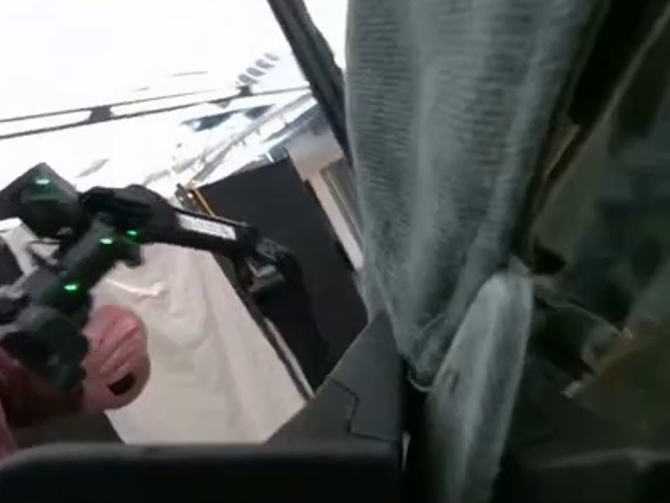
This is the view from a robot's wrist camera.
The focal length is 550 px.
In this image, the depth of the surface at (411, 342) is roughly 0.084 meters.
The hat at (474, 134) has a depth from the camera of 0.074 meters.
The actual distance between the hat at (474, 134) and the surface at (115, 458) is close to 0.059 meters.
